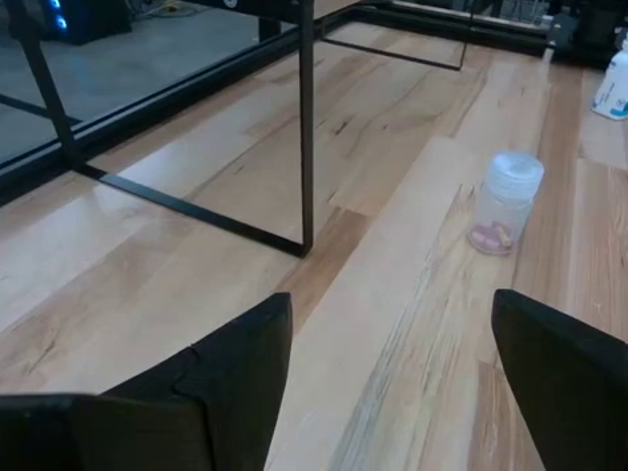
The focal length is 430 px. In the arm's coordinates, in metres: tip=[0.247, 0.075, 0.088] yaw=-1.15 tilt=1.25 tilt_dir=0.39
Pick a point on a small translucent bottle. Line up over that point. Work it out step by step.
Small translucent bottle: at (515, 169)
Spot straight below the gripper: below the picture
Offset right in the picture ≈ 0.092 m
Offset up in the picture ≈ 0.154 m
Picture right, in the arm's axes = (cos(yaw), sin(yaw)) = (cos(-1.15), sin(-1.15)) = (0.408, -0.913)
Picture up, in the arm's axes = (-sin(yaw), cos(yaw)) = (0.913, 0.408)
Move = offset right · picture right + offset up · picture up = 0.092 · (0.408, -0.913) + 0.154 · (0.913, 0.408) = (0.178, -0.021) m
Target = tip + move = (0.247, 0.075) + (0.178, -0.021) = (0.425, 0.054) m
Distance to move = √(0.178² + (-0.021)²) = 0.179 m
Lined up before moving (within 0.02 m)? 0.179 ≥ 0.02, so no
